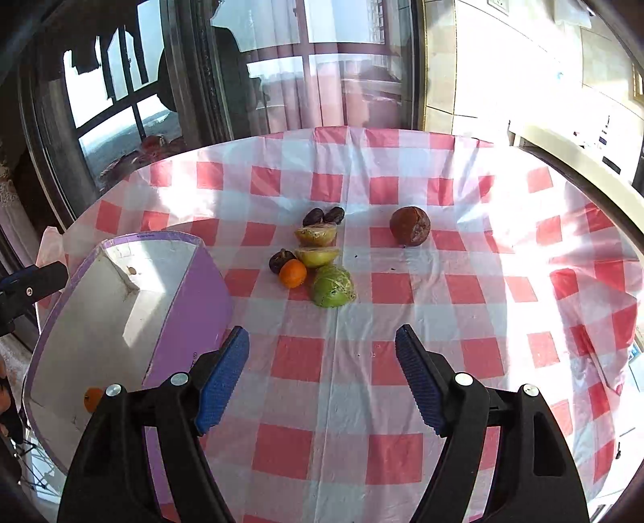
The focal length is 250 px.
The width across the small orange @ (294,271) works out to 3.8 centimetres.
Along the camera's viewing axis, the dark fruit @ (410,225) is 35.3 centimetres out.
